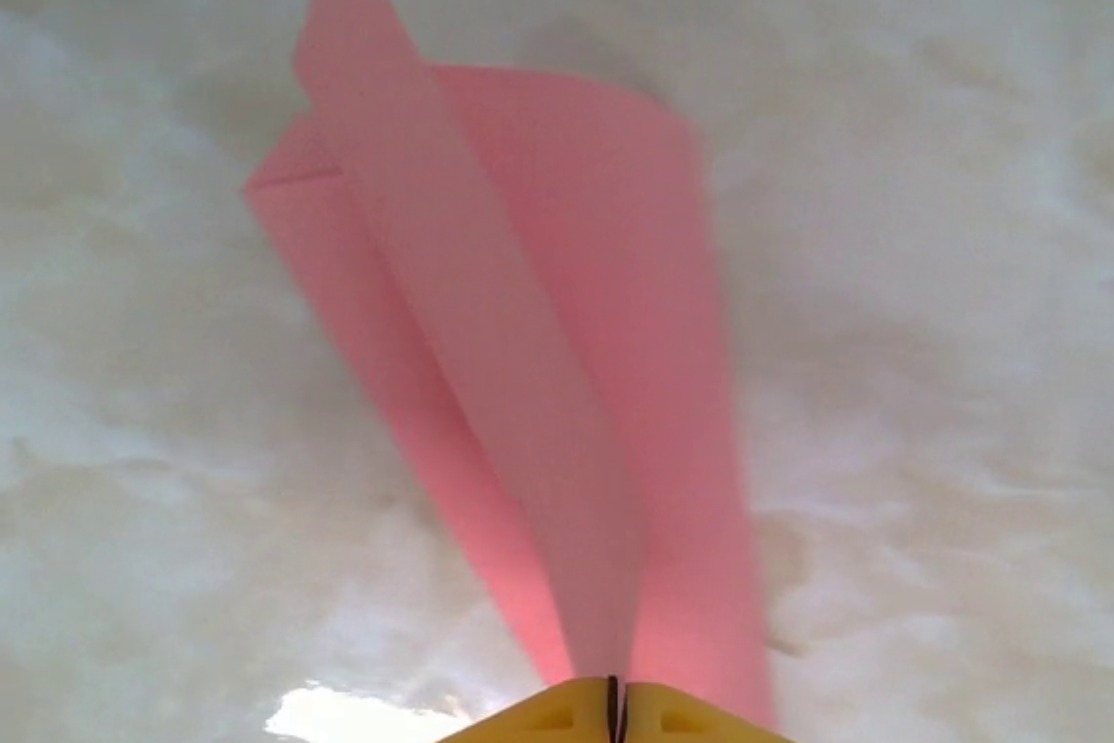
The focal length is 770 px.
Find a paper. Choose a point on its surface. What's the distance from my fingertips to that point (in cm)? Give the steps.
Where the fingertips would meet: at (619, 723), depth ≈ 9.4 cm
Paper: at (489, 231), depth ≈ 13.4 cm
Ahead = object depth - fingertip depth = 13.4 - 9.4 = 4.0 cm
Right of the fingertips ≈ -2.2 cm
Down from the fingertips ≈ -7.1 cm
Distance = √(ahead² + right² + down²) = √(4.0² + (-2.2)² + (-7.1)²) = 8.4 cm
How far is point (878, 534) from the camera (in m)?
0.152
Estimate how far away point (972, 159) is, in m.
0.143
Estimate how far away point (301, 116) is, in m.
0.129
